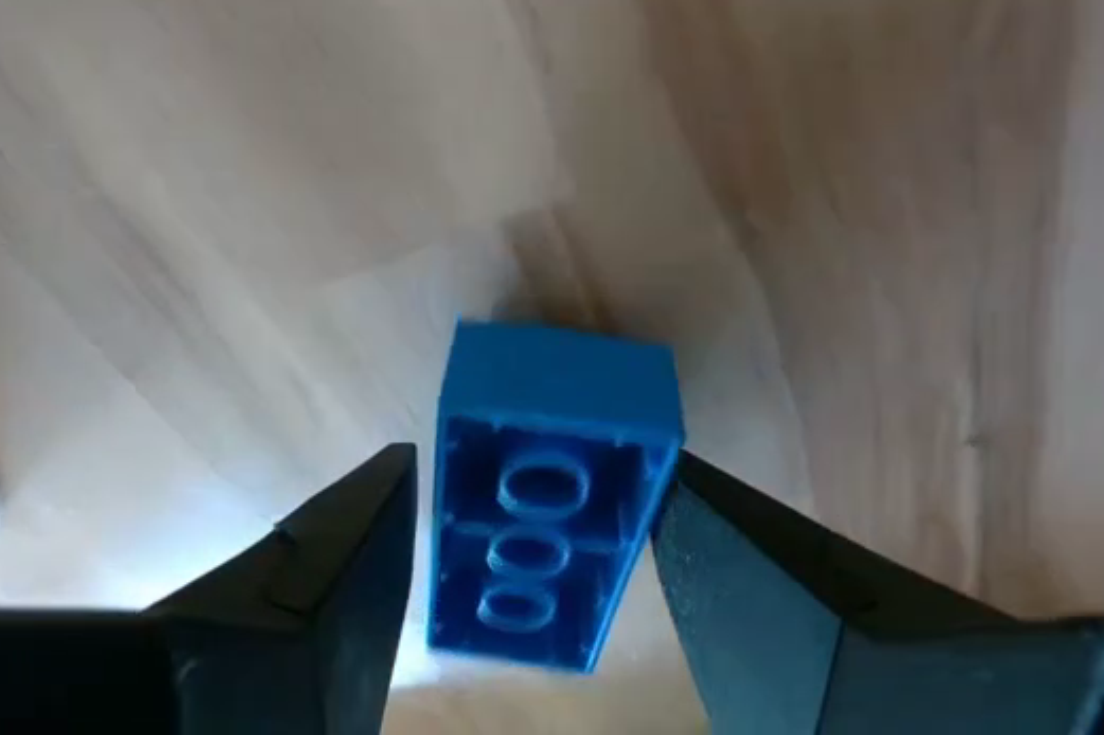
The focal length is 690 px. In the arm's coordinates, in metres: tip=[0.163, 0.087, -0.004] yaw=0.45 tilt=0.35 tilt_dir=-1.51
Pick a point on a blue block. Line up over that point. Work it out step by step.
Blue block: pixel (552, 492)
Where the gripper would land: (542, 479)
Gap right in the image: about 0.001 m
Gap up in the image: about 0.007 m
Image right, in the arm's axes = (cos(yaw), sin(yaw)) = (cos(0.45), sin(0.45)) = (0.900, 0.435)
Image up, in the arm's axes = (-sin(yaw), cos(yaw)) = (-0.435, 0.900)
Move = gap right * image right + gap up * image up = 0.001 * (0.900, 0.435) + 0.007 * (-0.435, 0.900) = (-0.002, 0.007) m
New position = tip + move = (0.163, 0.087) + (-0.002, 0.007) = (0.161, 0.094) m
Length of the move = sqrt((-0.002)^2 + 0.007^2) = 0.007 m
Lined up to begin with (within 0.02 m)? 0.007 < 0.02, so yes
